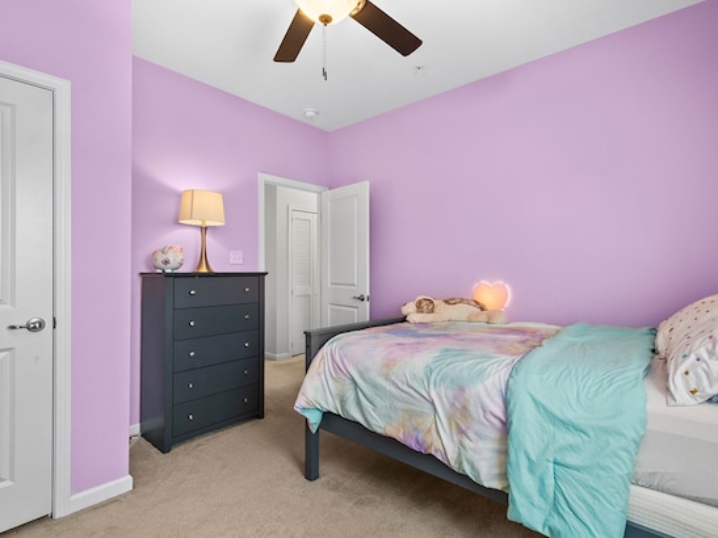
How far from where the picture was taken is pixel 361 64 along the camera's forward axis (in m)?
3.08

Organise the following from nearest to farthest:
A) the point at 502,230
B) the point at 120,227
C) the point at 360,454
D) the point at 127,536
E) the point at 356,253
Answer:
the point at 127,536, the point at 120,227, the point at 360,454, the point at 502,230, the point at 356,253

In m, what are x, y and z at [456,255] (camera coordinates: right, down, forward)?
(0.86, -0.12, 3.51)

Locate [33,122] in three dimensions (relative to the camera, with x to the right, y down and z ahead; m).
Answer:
(-1.51, -0.68, 1.89)

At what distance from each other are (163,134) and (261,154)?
93 cm

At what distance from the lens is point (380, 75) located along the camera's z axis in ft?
10.7

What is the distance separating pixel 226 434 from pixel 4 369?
1.44 m

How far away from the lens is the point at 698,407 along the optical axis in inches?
47.6

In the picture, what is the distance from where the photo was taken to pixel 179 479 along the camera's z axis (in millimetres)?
2286

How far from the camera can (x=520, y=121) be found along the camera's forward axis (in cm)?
313

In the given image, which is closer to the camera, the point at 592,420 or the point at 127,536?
the point at 592,420

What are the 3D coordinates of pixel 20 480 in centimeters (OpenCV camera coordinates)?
(-154, 96, 187)

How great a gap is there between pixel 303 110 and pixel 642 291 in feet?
10.7

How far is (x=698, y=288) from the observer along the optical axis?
237cm

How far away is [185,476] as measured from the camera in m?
2.31

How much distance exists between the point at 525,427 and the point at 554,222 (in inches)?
79.3

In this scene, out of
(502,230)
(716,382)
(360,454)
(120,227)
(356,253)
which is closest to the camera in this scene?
(716,382)

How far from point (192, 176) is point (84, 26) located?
1390 millimetres

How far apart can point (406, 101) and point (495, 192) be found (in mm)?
1274

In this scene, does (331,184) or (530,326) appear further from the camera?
(331,184)

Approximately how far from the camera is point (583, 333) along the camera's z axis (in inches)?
86.8

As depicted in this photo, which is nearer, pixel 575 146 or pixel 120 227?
pixel 120 227

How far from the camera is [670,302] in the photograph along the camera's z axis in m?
2.47
